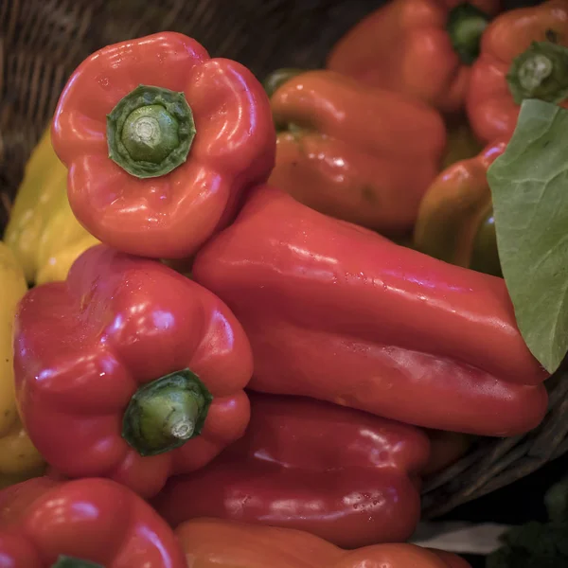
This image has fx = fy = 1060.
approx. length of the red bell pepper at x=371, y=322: 13.4 centimetres
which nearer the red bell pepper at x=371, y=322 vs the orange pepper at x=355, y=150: The red bell pepper
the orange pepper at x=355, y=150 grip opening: 7.7 centimetres
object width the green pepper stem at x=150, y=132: 3.3 centimetres
